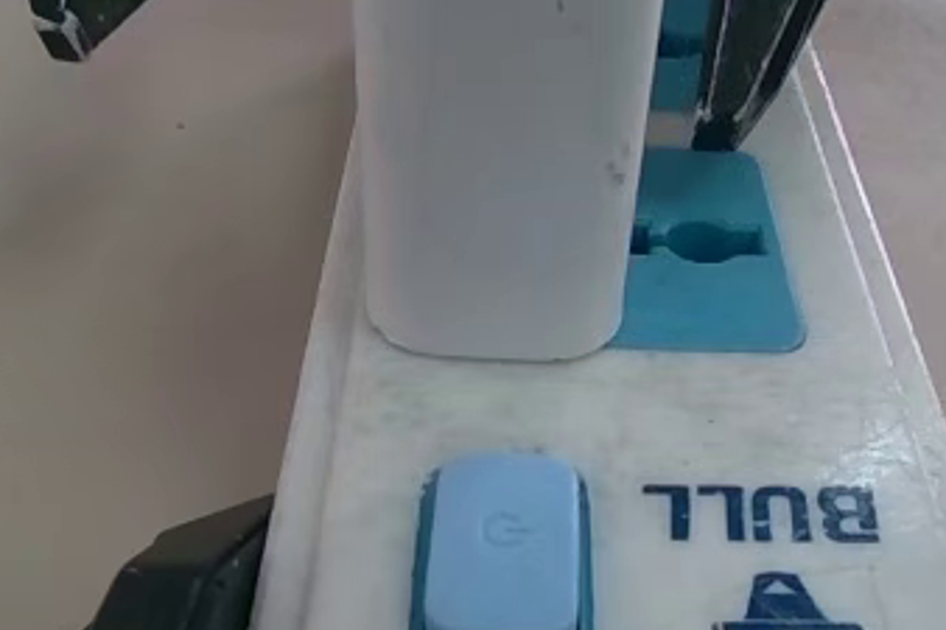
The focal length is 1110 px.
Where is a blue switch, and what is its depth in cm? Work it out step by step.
Position in the image: (502, 569)
Edge pixels: (412, 569), (591, 569)
Size in the image = 591 - 412 = 179 px
Real size ~ 1.3 cm
Depth = focal length * real size / size in the image = 1110 * 1.3 / 179 = 8.1 cm
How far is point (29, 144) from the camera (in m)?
0.165
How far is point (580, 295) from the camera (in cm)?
9.3
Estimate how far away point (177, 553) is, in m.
0.085
